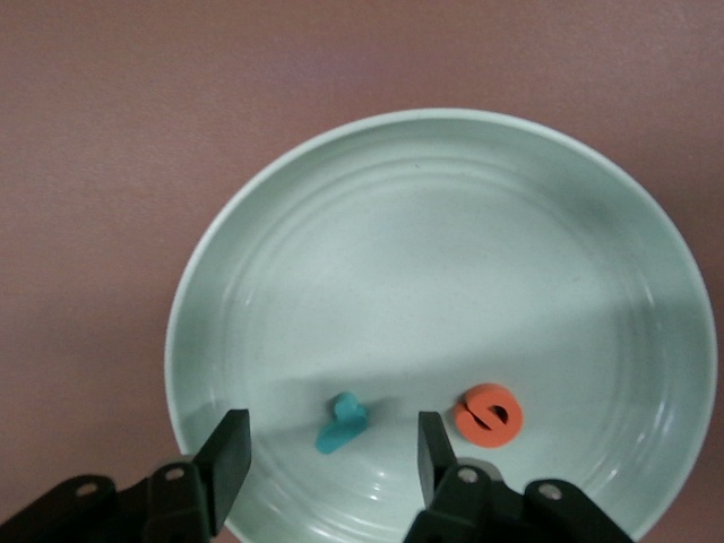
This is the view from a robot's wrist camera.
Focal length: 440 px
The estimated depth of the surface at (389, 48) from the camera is 6.3 in.
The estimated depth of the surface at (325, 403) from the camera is 7.3 in.
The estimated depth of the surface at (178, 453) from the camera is 7.8 in.
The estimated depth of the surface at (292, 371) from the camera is 7.2 in.
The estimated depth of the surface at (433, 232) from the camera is 6.7 in.
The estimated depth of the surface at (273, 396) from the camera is 7.3 in.
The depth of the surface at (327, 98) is 6.5 in.
